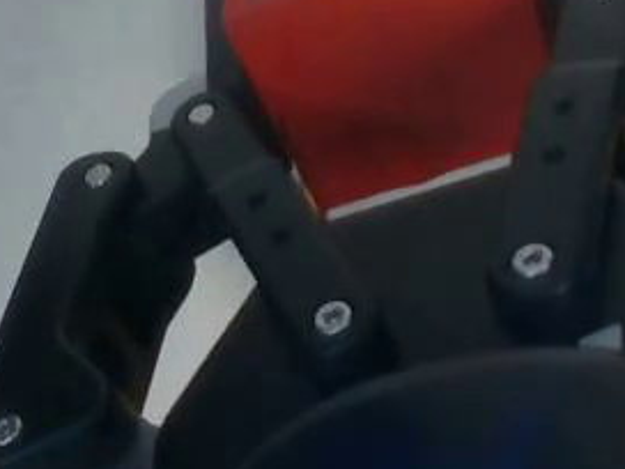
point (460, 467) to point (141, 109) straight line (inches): 13.7
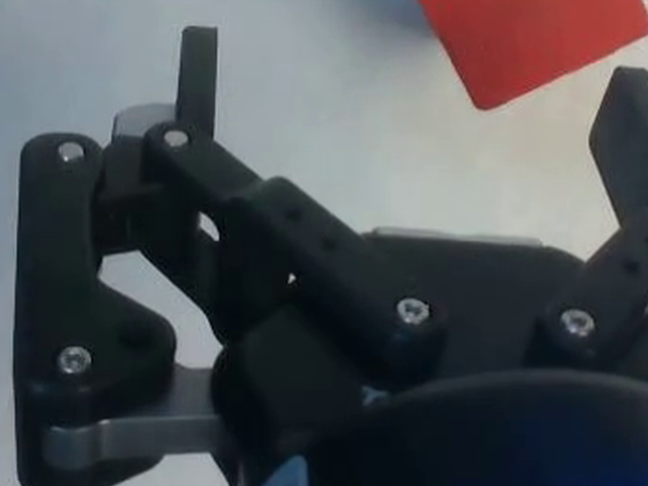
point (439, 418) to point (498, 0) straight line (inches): 7.4
